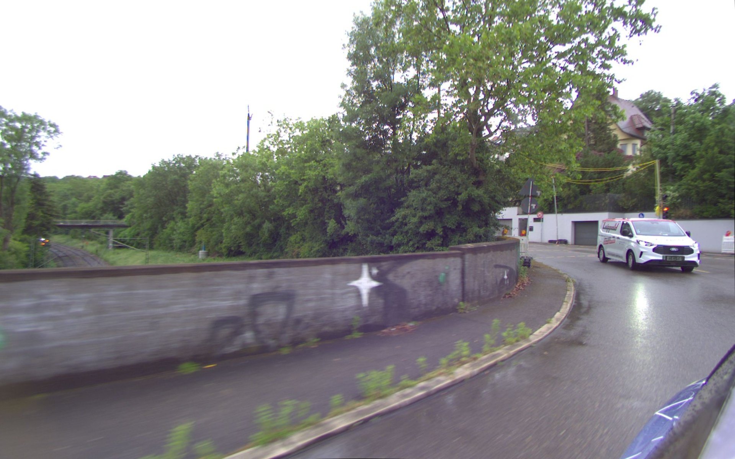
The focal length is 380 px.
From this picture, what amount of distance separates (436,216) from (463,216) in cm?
120

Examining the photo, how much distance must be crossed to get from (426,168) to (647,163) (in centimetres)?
2460

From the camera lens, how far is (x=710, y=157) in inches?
954

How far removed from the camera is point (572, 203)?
34.0m

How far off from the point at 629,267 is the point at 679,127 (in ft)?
68.2

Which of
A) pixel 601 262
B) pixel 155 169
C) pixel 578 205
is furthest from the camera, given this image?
pixel 155 169

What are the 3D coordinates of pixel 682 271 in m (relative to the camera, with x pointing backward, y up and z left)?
(-13.38, -1.56, -11.27)

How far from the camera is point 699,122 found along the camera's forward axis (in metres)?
26.0

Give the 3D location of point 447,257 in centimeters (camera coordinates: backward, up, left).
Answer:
(-622, -51, -140)

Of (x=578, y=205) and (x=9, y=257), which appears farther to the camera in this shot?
(x=9, y=257)

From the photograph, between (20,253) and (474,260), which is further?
(20,253)

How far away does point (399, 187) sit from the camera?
19517 mm

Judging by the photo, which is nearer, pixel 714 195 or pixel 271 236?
pixel 714 195

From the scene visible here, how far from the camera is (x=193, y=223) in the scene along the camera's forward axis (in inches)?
2377

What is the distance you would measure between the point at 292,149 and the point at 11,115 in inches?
1262

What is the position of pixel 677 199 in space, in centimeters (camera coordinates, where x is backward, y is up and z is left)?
(-2627, 173, -2179)

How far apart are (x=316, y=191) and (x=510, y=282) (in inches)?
843

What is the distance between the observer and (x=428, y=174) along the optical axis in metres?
15.7

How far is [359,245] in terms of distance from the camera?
28302mm

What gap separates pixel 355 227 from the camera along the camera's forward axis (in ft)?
66.0

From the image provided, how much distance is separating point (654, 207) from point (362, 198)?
84.7ft

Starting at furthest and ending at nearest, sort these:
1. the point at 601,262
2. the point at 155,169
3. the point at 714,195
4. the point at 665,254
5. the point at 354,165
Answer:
the point at 155,169
the point at 714,195
the point at 354,165
the point at 601,262
the point at 665,254

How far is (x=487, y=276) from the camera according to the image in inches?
283
